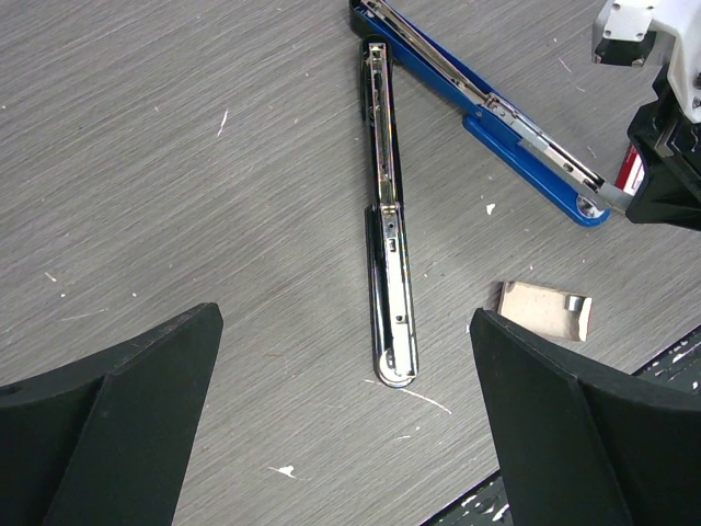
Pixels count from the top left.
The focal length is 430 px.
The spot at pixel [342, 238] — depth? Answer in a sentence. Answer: The camera is 36.4 centimeters from the spot at pixel [342, 238].
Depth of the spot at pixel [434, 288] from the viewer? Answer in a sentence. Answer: It's about 36.8 centimeters away.
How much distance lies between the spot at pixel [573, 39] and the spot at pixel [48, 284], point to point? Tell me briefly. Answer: Around 50.5 centimeters, point to point.
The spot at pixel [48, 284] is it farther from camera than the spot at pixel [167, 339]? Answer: Yes.
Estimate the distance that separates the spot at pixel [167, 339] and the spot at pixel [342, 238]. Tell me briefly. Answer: About 26.2 centimeters apart.
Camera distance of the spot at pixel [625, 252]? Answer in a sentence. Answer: It's about 38.5 centimeters away.
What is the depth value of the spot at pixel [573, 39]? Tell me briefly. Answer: Roughly 39.4 centimeters.
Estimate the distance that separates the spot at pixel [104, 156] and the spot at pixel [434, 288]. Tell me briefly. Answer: Somewhere around 29.6 centimeters.
